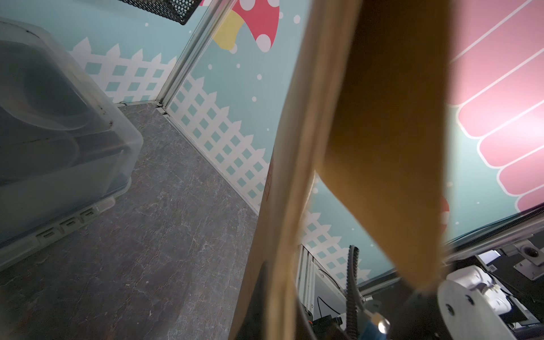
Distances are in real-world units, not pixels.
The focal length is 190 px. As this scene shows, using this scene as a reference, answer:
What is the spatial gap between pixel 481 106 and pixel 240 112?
0.671 m

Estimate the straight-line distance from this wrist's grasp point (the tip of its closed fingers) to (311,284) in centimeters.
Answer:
68.5

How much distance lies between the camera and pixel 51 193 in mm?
196

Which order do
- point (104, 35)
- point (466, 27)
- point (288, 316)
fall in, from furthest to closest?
point (466, 27), point (104, 35), point (288, 316)

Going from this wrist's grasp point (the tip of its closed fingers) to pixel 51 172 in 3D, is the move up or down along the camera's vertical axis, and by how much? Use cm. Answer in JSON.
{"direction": "up", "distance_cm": 4.4}

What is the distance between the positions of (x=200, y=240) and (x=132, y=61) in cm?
45.7

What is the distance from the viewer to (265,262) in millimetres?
84

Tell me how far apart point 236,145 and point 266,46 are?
0.315 meters

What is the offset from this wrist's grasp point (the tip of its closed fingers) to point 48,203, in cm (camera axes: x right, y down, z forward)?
(-24.0, -1.2, 10.7)

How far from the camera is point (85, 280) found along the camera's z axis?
29.5 cm

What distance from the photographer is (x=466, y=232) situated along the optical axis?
608 millimetres

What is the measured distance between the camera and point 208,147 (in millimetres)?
731

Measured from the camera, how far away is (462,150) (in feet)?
1.745

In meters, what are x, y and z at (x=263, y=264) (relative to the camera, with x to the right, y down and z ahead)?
(-0.005, 0.041, 0.084)

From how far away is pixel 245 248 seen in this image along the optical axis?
55.7cm

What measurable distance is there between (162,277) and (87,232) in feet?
0.487

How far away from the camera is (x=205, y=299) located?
0.403 meters

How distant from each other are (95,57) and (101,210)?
33.7 cm

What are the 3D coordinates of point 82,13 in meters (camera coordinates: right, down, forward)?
(-0.337, -0.249, 0.333)

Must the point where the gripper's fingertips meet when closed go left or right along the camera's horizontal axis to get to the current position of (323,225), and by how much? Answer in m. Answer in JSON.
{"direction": "right", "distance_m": 0.185}

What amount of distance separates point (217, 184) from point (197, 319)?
343 millimetres

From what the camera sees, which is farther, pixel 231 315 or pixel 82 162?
pixel 231 315

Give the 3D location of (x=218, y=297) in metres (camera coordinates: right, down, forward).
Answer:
(-0.126, 0.277, 0.425)

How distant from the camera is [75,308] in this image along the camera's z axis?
273mm

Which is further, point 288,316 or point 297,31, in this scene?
point 297,31

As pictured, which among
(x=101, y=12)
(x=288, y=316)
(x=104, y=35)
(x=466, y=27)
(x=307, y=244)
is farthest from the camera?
(x=307, y=244)

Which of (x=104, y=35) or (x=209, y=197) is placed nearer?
(x=104, y=35)
